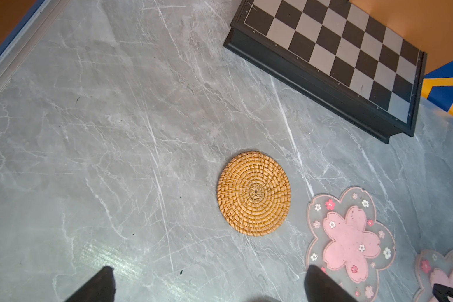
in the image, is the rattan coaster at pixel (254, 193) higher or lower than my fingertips higher
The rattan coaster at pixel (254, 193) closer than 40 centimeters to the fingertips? yes
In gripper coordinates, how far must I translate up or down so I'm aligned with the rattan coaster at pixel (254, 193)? down: 6.6 centimeters
